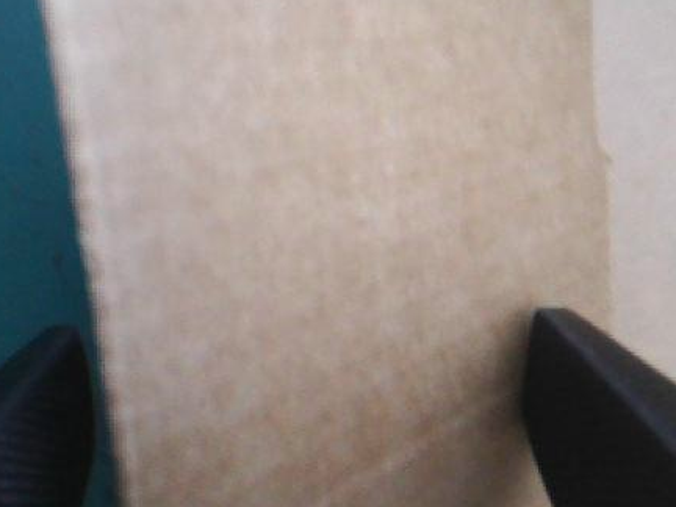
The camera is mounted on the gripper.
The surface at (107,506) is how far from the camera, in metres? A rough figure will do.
approx. 0.20 metres

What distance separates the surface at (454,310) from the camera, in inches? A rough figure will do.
approx. 4 inches

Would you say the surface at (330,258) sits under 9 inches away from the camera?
yep

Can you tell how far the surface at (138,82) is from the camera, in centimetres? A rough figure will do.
approx. 7 centimetres

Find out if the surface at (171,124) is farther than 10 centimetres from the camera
nope

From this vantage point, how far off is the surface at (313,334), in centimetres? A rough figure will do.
approx. 9 centimetres

